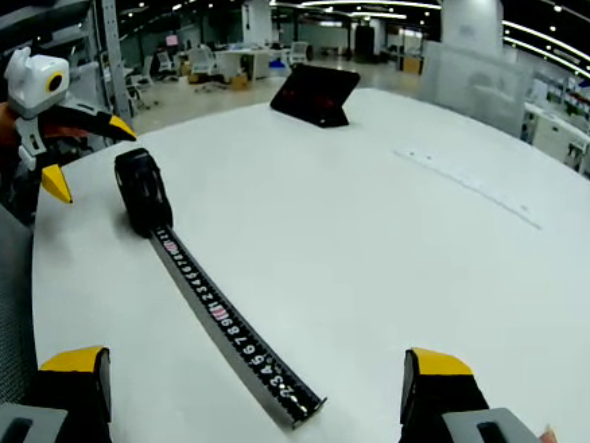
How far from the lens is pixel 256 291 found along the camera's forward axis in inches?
9.31

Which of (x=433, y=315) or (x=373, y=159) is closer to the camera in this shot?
(x=433, y=315)

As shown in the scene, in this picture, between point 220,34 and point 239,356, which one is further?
point 220,34

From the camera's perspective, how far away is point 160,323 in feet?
0.661

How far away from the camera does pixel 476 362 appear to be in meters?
0.178

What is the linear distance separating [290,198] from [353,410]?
0.253m

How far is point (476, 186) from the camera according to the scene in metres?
0.401

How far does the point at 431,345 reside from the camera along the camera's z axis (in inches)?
7.69

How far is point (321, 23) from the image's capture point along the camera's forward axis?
5.123 m

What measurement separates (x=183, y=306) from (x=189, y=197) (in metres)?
0.174

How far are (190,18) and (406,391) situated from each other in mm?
6705

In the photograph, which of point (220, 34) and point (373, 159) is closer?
point (373, 159)

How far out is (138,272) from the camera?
9.54 inches

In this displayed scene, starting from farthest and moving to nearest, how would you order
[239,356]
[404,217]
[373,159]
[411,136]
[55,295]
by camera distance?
1. [411,136]
2. [373,159]
3. [404,217]
4. [55,295]
5. [239,356]

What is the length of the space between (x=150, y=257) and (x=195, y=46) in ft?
19.844

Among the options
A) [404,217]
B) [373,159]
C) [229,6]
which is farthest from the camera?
[229,6]

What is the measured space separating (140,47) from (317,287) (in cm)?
628.1

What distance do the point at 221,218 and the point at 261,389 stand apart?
20.0 centimetres

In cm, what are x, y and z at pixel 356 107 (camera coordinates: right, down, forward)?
(17.4, -30.7, 72.2)

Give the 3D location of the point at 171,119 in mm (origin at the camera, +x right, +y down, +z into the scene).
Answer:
(-1428, -1209, 2977)

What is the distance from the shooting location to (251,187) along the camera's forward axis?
36.9 cm

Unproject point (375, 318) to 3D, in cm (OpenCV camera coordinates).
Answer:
(6.7, 7.9, 21.8)

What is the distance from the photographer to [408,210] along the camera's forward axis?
34.1 cm
